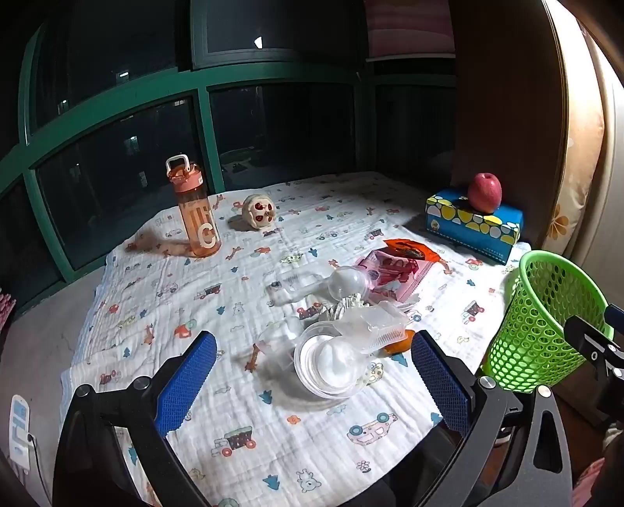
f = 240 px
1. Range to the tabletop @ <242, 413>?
23.2 cm
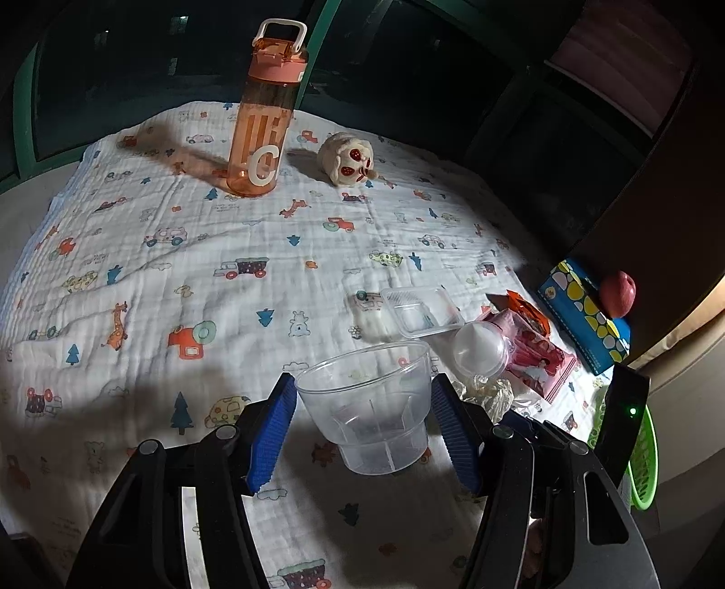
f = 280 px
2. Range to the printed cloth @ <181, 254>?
24.2 cm
